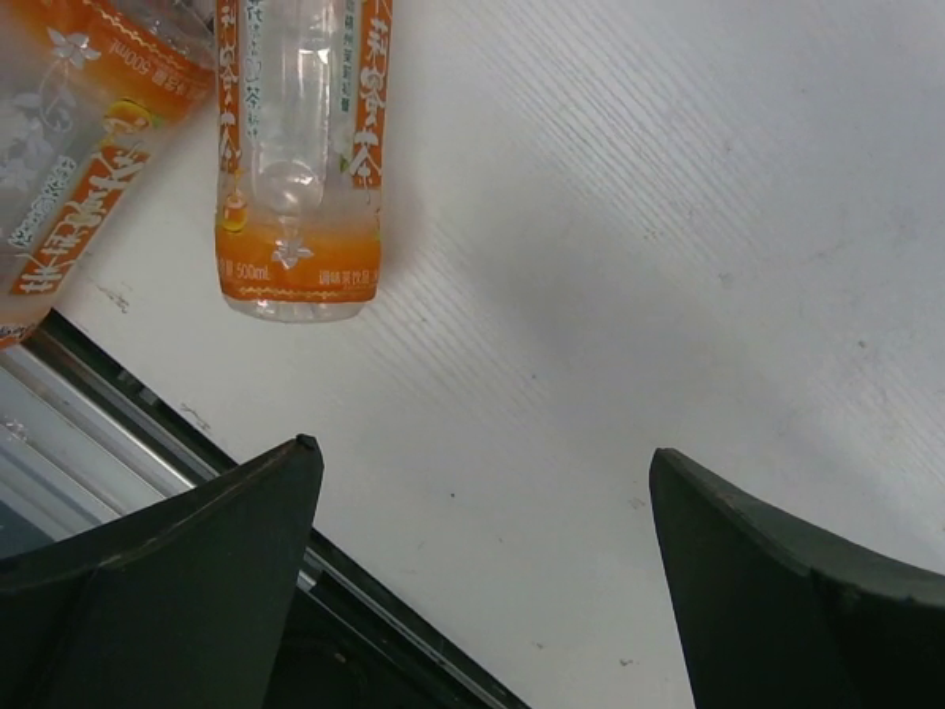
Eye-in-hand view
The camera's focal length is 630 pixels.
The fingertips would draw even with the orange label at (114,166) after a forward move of 5.5in.
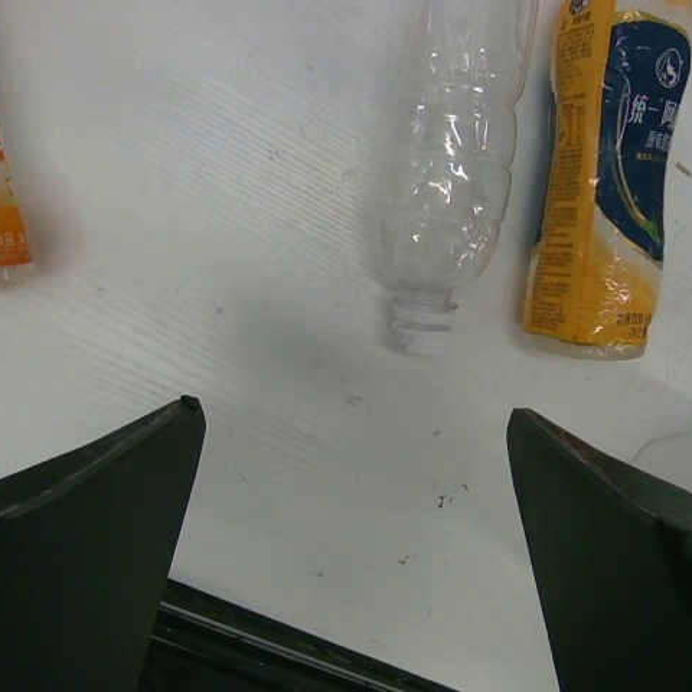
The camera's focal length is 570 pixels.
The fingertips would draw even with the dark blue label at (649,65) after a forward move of 7.2in.
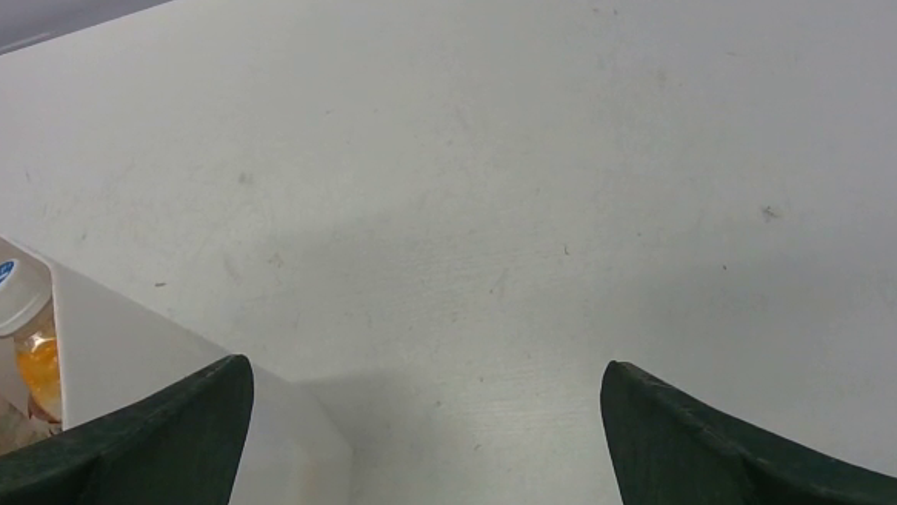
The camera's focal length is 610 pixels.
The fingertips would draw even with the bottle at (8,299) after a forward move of 3.2in.
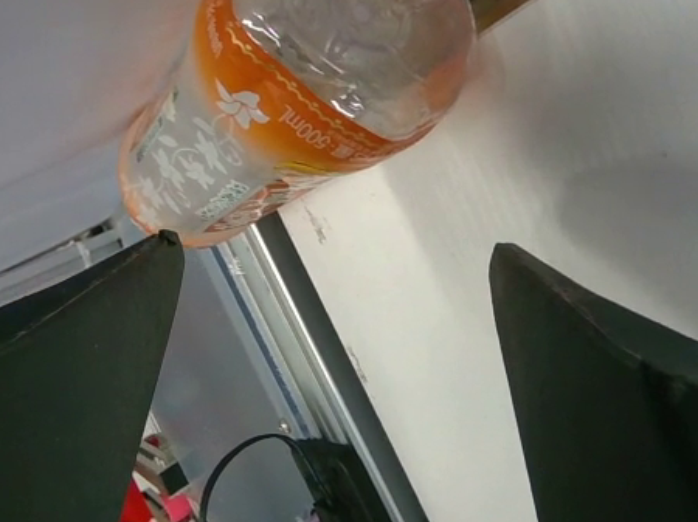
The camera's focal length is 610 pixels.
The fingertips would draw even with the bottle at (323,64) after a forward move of 0.8in.
